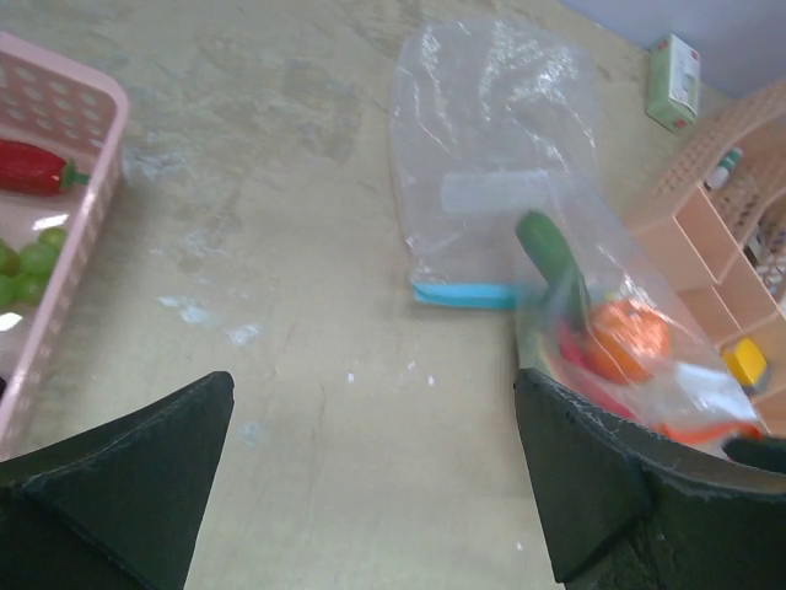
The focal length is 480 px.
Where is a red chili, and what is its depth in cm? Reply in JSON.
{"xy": [31, 171], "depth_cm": 29.0}
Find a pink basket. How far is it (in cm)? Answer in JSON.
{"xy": [62, 107], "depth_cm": 27.3}
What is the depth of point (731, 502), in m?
0.054
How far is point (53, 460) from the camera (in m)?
0.080
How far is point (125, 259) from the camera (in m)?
0.320
